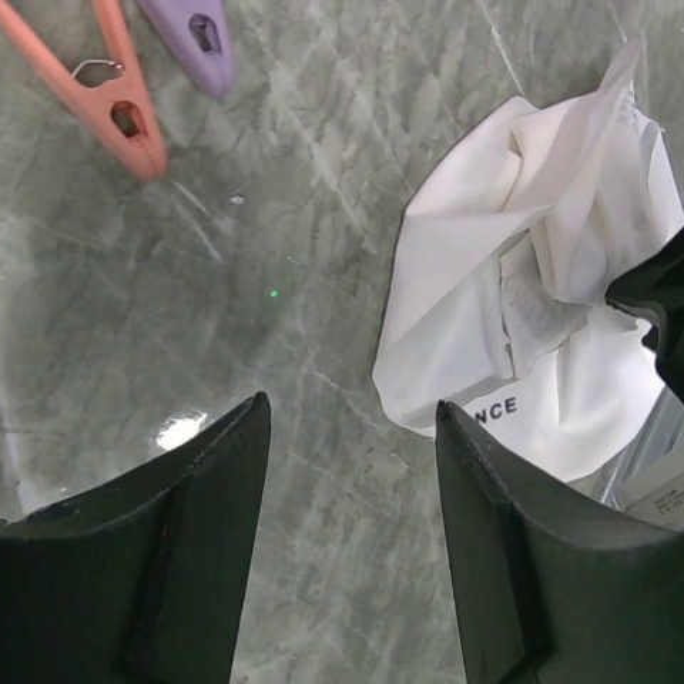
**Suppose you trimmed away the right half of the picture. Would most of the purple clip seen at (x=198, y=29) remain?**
yes

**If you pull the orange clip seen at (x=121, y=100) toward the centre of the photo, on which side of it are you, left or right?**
right

